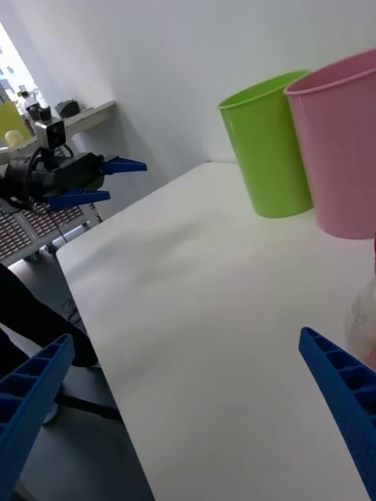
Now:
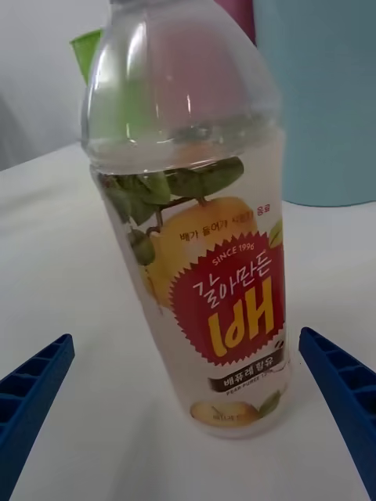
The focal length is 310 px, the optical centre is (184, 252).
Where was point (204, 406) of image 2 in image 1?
out of view
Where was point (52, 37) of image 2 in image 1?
[182, 75]
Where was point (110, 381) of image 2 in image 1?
[306, 439]
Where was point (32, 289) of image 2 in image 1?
[214, 337]
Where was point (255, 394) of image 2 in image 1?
out of view
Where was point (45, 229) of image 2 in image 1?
[205, 273]
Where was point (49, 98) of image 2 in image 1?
[176, 124]
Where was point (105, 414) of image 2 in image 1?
[309, 468]
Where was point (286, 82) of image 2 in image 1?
out of view
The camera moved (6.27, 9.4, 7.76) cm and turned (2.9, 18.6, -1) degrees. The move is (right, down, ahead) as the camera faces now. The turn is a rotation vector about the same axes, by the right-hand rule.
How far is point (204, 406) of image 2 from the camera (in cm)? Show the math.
In image 1: out of view, so can't triangulate
Estimated depth ≈ 14.4 cm
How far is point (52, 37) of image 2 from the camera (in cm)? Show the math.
In image 1: (182, 75)
Lens distortion: too large to triangulate
Estimated depth ≈ 84.4 cm
